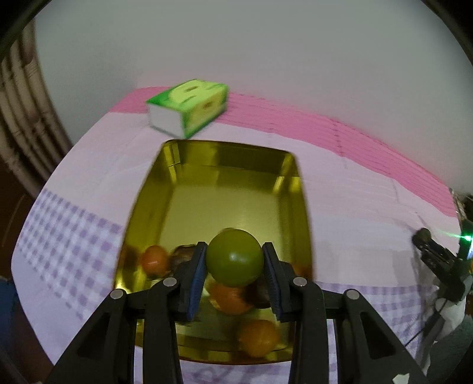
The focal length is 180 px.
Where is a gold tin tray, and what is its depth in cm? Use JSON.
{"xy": [236, 183], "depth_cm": 24.6}
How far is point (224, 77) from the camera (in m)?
0.374
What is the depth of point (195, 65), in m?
0.355
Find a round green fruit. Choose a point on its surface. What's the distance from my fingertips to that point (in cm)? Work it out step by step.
Where the fingertips would meet: pixel (235, 247), depth ≈ 13.1 cm
Round green fruit: pixel (234, 258), depth ≈ 9.5 cm
Forward = object depth − fingertip depth = 9.5 − 13.1 = -3.6 cm
Right of the fingertips ≈ 0.0 cm
Down from the fingertips ≈ -0.3 cm
Total distance = √(forward² + right² + down²) = √((-3.6)² + 0.0² + (-0.3)²) = 3.6 cm
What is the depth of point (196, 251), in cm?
10.2
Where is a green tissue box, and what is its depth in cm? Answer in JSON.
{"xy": [189, 107], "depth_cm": 25.1}
